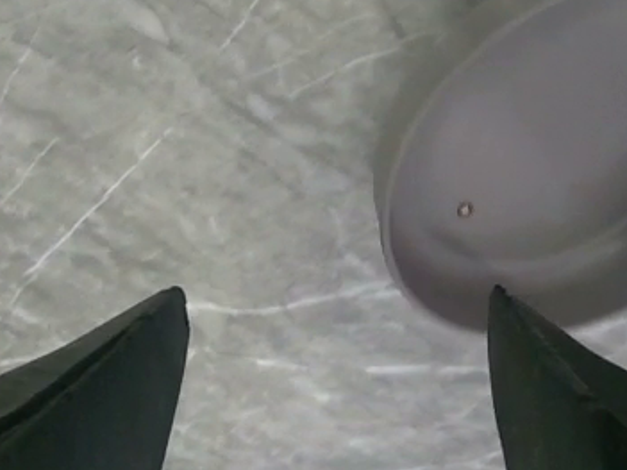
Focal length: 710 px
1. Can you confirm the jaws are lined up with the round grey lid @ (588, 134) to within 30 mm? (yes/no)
no
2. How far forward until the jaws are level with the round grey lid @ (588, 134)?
about 2.8 in
